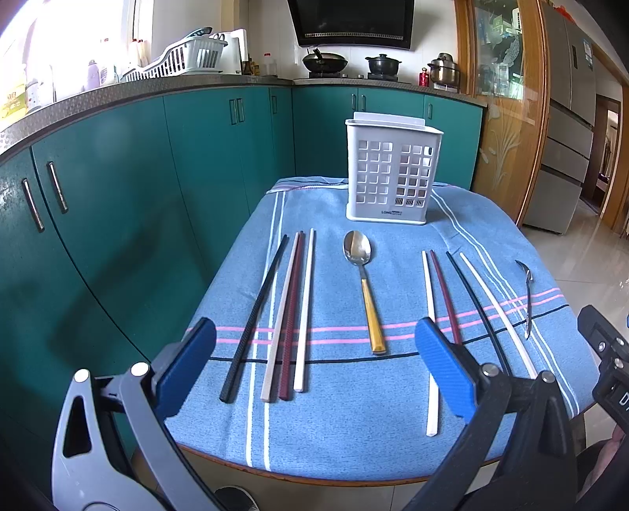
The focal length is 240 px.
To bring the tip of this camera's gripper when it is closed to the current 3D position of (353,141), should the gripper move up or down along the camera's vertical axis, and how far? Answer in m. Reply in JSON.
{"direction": "up", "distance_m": 0.184}

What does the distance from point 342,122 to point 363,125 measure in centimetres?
126.5

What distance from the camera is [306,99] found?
4.367ft

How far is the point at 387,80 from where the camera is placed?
1.299 meters

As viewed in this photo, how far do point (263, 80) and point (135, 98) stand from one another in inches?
29.79

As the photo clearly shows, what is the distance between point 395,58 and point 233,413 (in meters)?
2.160

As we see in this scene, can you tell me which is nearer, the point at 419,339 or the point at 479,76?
the point at 419,339

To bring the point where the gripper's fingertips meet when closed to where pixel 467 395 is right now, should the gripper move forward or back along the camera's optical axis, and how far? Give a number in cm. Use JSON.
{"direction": "back", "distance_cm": 7.4}

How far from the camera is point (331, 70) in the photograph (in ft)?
4.383

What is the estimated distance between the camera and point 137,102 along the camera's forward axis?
1.170 ft

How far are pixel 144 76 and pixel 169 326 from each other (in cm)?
91.1

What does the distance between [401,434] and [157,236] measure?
62.3 centimetres

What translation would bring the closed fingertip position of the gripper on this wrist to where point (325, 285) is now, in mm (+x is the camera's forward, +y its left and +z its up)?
(143, -14, -7)

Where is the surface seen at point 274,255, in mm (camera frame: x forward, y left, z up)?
(315, 51, -8)

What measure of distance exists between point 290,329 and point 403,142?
28.0cm

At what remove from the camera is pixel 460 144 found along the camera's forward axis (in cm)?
127.1

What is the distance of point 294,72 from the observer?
5.248 feet

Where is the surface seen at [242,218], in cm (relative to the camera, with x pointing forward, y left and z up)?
(98.2, 29.9, 12.6)

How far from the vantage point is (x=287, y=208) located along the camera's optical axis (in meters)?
0.426

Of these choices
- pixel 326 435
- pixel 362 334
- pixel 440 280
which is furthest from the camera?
pixel 440 280

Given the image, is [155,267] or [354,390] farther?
[155,267]

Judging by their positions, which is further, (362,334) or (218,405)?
(362,334)

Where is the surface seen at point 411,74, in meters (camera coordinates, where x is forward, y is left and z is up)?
(1.436, -0.774, 1.375)

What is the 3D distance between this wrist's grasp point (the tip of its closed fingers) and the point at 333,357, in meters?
0.094

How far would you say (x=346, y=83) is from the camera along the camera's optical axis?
1.209 meters

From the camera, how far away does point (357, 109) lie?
1313mm

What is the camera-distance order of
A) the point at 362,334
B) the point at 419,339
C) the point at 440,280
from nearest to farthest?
the point at 419,339, the point at 362,334, the point at 440,280
